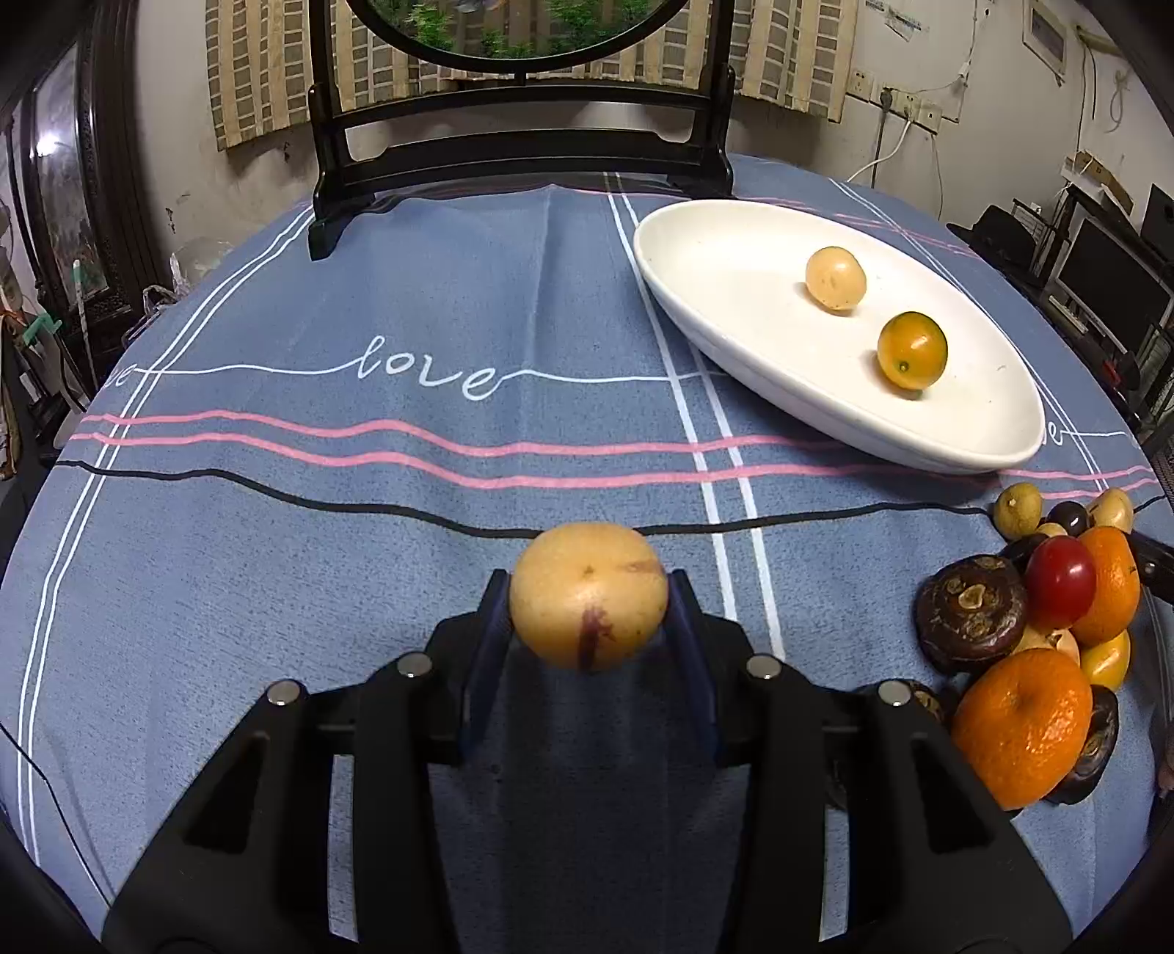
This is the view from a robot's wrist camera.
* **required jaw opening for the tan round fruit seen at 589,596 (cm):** 4
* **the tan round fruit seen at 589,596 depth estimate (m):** 0.10
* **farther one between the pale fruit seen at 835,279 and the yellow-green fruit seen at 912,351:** pale fruit
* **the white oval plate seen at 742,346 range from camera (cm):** 15
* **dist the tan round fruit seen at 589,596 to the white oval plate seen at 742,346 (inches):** 4
